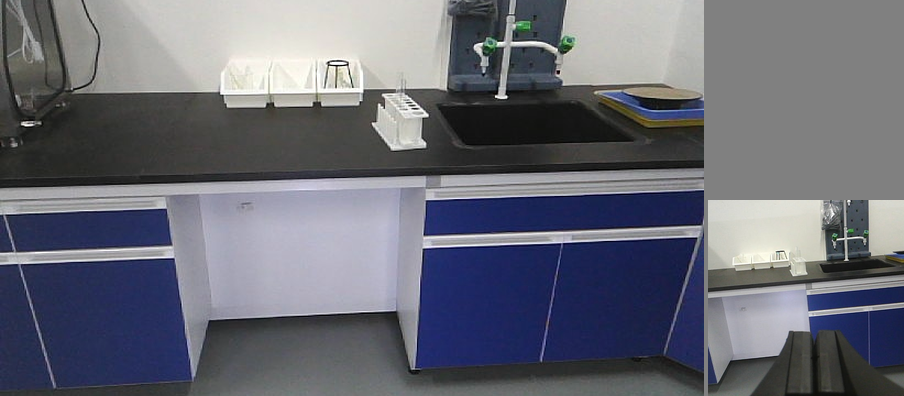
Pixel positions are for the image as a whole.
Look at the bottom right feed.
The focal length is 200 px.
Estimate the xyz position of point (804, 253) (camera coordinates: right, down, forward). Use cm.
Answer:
(-1.3, -41.4, 187.7)

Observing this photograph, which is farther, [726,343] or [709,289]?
[726,343]

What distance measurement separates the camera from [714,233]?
5.972ft

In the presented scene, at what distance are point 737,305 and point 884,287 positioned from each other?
43.49 inches

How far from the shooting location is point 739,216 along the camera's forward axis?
177.5cm

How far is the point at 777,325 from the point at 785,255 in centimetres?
61.2

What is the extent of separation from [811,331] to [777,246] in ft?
3.04

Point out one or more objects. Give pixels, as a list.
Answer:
- thin clear test tube (796,252)

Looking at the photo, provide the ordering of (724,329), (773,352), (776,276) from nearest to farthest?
(776,276), (724,329), (773,352)

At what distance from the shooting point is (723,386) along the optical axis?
59.42 inches

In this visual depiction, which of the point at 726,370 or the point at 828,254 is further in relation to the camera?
the point at 828,254

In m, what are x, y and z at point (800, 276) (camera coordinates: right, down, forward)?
(-0.032, -0.140, 1.289)

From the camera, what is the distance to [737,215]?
69.72 inches

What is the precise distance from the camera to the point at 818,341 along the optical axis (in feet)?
0.33

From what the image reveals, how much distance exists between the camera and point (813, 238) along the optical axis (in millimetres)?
1834

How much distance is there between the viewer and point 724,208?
175.6 cm

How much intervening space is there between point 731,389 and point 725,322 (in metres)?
0.49

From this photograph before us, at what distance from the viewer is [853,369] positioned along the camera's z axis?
0.08 meters
